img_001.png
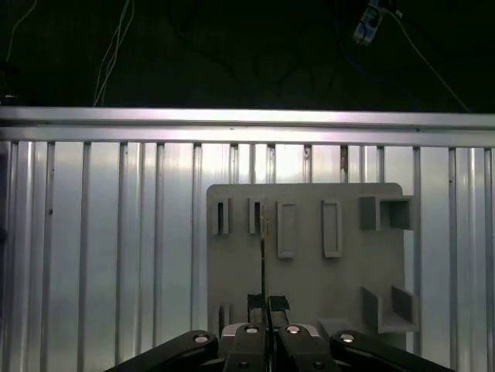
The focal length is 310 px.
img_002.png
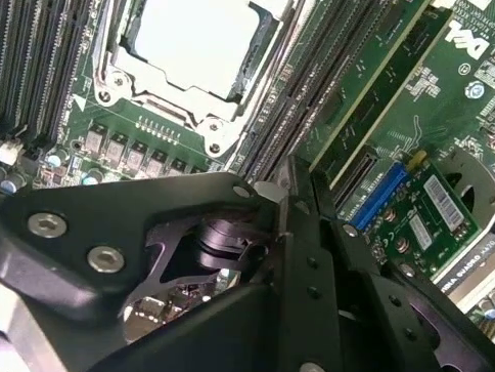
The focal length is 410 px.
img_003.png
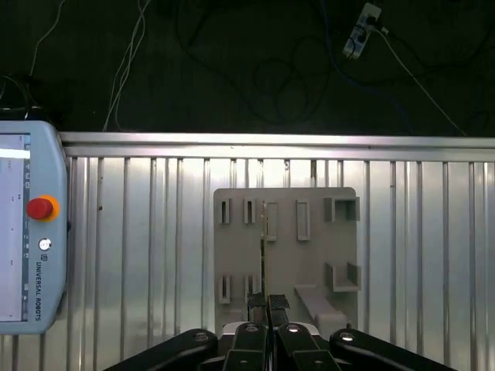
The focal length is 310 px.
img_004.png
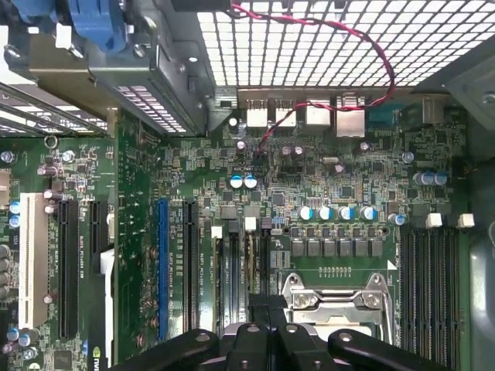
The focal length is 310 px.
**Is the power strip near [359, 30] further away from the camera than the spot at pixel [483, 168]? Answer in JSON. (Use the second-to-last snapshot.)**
{"estimate": true}

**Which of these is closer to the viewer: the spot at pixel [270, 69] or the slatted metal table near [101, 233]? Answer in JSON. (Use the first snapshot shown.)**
{"estimate": "slatted metal table near [101, 233]"}

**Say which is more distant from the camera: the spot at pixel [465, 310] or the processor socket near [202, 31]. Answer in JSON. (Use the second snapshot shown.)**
{"estimate": "spot at pixel [465, 310]"}

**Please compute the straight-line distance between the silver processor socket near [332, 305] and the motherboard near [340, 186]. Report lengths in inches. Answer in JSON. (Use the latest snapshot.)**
{"estimate_in": 3.1}

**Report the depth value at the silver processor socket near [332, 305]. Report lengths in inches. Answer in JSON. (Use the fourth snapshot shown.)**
{"estimate_in": 7.8}

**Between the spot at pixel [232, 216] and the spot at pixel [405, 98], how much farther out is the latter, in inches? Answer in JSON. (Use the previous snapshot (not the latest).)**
{"estimate_in": 33.6}

